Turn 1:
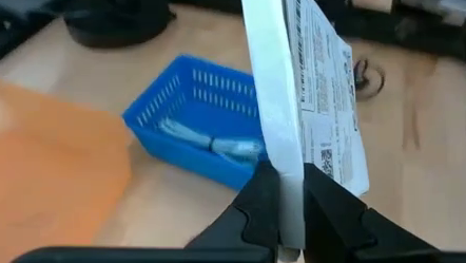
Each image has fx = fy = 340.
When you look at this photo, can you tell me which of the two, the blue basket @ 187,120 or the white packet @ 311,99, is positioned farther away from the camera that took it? the blue basket
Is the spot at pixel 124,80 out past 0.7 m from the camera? no
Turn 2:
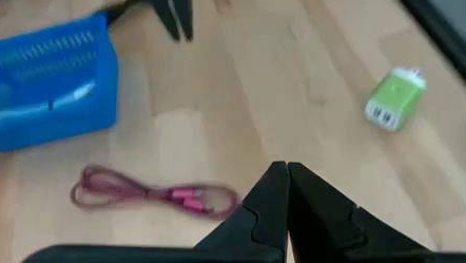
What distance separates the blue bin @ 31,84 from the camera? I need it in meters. about 0.397 m
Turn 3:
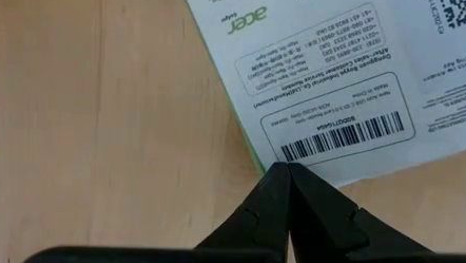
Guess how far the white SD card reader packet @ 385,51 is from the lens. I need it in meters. about 0.094 m
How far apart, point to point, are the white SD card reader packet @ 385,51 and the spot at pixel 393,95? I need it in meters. about 0.013 m
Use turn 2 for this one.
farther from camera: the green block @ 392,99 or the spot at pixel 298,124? the spot at pixel 298,124
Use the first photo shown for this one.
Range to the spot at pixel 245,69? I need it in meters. about 0.459 m
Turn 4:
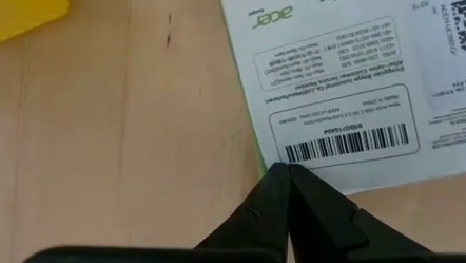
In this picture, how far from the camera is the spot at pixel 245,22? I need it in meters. about 0.095 m
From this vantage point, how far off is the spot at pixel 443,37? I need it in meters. about 0.084 m
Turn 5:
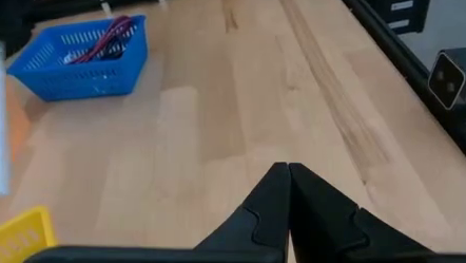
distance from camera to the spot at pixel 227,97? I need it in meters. about 0.405 m
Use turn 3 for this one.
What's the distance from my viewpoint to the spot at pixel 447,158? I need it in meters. about 0.104 m
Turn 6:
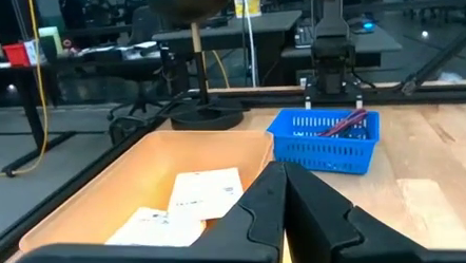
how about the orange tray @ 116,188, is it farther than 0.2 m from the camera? yes
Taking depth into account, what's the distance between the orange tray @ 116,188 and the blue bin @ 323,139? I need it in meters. about 0.272 m
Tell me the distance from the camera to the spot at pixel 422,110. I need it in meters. about 0.662 m
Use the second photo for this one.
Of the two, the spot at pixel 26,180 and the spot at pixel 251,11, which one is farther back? the spot at pixel 251,11
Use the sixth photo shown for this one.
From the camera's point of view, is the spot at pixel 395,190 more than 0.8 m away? no
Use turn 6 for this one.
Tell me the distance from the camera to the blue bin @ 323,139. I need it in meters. about 0.453 m
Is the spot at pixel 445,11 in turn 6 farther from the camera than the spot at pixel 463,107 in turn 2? yes
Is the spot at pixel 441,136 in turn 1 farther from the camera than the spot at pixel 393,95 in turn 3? yes
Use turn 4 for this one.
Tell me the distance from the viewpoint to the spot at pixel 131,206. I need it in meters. about 0.133 m
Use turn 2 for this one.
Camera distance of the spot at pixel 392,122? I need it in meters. about 0.274 m
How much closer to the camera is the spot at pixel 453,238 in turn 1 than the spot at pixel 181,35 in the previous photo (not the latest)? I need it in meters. 0.231 m
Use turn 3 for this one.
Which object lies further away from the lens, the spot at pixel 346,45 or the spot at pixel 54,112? the spot at pixel 54,112
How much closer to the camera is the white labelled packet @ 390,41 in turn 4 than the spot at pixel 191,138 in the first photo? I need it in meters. 0.273 m
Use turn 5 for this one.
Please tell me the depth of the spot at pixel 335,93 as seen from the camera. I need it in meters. about 0.378 m
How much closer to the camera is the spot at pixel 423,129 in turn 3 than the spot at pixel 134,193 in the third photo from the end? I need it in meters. 0.034 m
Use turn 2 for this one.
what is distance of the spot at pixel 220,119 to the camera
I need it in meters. about 0.329 m
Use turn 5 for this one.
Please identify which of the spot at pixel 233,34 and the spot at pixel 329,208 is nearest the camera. the spot at pixel 329,208
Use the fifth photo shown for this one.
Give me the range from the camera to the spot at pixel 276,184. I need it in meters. about 0.086 m
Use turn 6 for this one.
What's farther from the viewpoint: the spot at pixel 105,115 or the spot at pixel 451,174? the spot at pixel 105,115
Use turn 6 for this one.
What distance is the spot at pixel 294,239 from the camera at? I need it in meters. about 0.088 m
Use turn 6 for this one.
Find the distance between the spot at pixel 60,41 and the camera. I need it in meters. about 2.335 m
